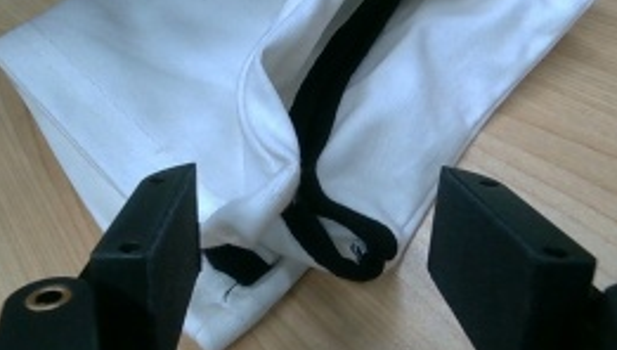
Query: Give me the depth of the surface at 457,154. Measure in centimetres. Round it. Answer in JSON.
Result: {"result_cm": 17}
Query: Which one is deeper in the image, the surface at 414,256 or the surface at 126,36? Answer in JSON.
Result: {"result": "surface at 126,36"}
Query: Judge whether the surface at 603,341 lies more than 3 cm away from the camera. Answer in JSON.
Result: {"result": true}
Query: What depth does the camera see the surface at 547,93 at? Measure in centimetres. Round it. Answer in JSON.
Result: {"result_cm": 18}
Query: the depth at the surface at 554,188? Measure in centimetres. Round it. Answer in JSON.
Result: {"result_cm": 16}
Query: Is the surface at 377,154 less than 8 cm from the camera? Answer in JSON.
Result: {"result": false}
